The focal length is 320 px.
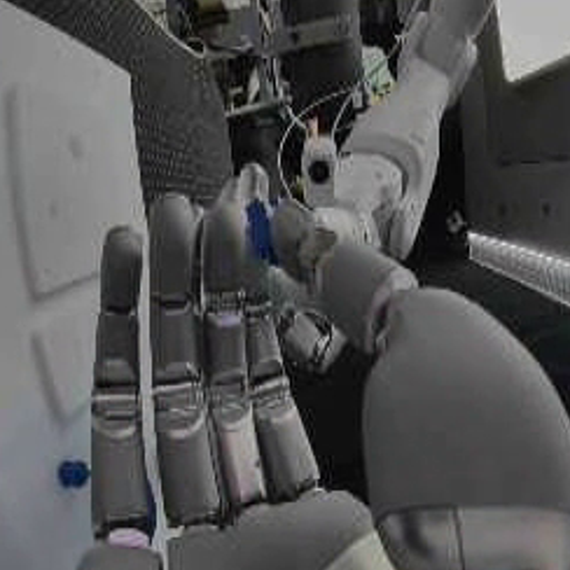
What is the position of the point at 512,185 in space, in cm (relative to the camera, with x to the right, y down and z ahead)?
(168.2, -63.6, 192.7)

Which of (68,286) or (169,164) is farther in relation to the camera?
(169,164)

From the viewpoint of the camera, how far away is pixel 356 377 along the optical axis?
1.498m

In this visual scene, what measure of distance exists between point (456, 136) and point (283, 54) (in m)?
2.215

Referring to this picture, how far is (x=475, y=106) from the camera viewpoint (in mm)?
2193

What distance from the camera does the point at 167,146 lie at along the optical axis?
373 millimetres

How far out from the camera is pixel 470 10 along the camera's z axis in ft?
1.074

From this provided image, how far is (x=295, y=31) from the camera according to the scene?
39.73 inches

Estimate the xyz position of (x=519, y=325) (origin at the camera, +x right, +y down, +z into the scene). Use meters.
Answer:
(1.361, 0.173, 1.498)

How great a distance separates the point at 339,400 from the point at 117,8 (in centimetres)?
133.8

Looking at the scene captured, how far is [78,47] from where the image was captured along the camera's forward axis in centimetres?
20.2

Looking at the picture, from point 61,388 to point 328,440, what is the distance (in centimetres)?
111.4

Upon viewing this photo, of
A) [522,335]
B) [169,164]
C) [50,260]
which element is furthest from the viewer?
[522,335]

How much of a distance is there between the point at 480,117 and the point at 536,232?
92.0 cm

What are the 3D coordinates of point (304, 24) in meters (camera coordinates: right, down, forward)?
(0.051, -0.750, 0.995)

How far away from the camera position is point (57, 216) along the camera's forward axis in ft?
0.593

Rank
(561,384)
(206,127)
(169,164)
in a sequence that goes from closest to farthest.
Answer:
(169,164)
(206,127)
(561,384)

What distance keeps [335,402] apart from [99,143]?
4.230ft

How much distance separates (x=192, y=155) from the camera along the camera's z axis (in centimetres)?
45.2

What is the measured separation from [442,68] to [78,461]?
525 mm

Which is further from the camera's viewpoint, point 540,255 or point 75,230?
point 540,255

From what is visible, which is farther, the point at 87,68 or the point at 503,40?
the point at 503,40

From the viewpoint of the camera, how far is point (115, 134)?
0.257m
